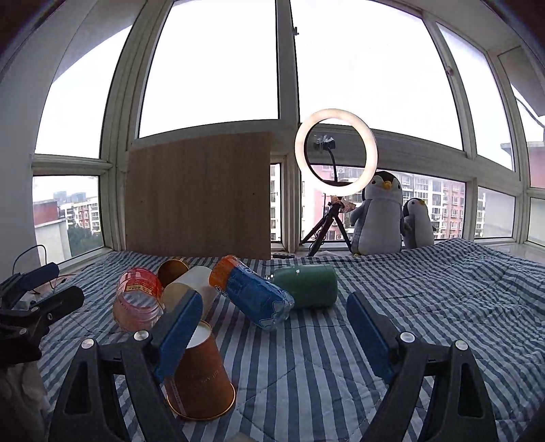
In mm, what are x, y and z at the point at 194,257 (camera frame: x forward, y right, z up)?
(612, -243, -67)

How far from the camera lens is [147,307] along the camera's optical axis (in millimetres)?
244

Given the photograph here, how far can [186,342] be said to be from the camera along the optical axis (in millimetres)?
84

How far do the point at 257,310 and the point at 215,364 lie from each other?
0.416ft

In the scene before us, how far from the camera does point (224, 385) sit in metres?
0.153

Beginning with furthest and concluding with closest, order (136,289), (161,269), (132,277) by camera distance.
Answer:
(161,269)
(132,277)
(136,289)

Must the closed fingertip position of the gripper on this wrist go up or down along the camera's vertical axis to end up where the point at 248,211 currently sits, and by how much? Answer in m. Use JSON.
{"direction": "up", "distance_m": 0.109}

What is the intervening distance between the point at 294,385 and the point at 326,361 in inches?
2.15

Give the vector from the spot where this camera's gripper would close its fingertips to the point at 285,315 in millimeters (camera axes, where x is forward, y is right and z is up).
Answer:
(154, 17, -77)

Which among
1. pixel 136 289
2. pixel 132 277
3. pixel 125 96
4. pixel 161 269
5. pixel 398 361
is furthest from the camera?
pixel 125 96

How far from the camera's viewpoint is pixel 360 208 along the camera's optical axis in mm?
658

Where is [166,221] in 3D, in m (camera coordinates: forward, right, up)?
(0.646, -0.364, 0.048)

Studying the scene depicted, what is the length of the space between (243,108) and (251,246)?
0.493m

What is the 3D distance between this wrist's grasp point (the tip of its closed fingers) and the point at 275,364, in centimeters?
14.5

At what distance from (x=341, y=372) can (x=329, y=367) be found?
0.055 ft

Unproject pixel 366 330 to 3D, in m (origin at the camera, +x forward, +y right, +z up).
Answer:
(0.080, 0.041, -0.042)

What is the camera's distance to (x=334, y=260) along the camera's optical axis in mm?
574

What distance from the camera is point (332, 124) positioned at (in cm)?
60.3

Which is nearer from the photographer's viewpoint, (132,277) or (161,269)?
(132,277)

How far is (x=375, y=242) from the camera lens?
0.619m

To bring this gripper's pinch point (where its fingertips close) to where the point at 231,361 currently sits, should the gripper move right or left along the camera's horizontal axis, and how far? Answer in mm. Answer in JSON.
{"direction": "left", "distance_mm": 53}

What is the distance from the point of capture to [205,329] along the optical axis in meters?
0.159

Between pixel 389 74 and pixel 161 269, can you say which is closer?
pixel 161 269

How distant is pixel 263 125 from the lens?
639 millimetres

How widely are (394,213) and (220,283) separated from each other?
58.6 centimetres

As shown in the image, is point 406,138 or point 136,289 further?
point 406,138

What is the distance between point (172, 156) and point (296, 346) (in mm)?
681
